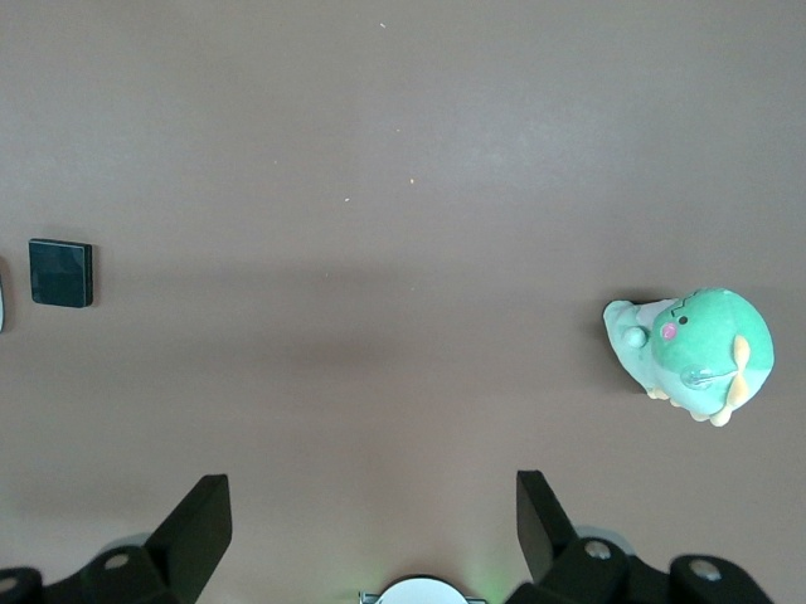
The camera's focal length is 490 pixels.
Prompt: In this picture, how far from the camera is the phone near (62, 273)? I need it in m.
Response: 0.617 m

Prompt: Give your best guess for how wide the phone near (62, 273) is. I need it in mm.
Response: 77 mm

